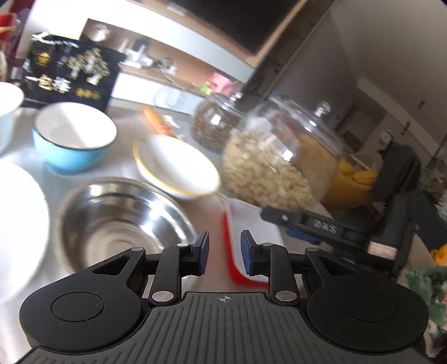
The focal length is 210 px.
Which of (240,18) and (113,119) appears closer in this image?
(113,119)

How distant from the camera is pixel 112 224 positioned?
0.242 m

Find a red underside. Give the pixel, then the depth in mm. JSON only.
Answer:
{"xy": [251, 224], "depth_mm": 422}

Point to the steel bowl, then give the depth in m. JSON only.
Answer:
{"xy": [117, 218], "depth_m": 0.244}

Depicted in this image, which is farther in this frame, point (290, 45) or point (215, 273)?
point (290, 45)

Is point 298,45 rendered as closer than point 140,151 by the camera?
No

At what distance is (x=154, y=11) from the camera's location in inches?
42.08

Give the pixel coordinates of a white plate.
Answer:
(20, 212)

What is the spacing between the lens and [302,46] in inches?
84.90

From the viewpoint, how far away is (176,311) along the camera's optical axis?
0.169 ft

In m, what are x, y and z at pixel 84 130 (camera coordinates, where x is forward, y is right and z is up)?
(0.297, -0.244, 0.094)

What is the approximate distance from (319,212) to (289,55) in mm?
2312

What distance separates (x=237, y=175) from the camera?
1.435 feet

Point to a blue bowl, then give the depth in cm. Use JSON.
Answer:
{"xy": [73, 139], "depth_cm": 29.7}

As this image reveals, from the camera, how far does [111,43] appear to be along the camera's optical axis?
1.259 meters

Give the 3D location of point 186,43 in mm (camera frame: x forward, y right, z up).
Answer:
(1427, -307, 1167)

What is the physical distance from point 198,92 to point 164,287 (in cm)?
212.9

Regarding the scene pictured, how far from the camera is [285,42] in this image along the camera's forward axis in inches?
78.52

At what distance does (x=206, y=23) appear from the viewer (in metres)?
1.451

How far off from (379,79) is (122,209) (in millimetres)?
5103

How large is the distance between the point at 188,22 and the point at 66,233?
189.4 cm
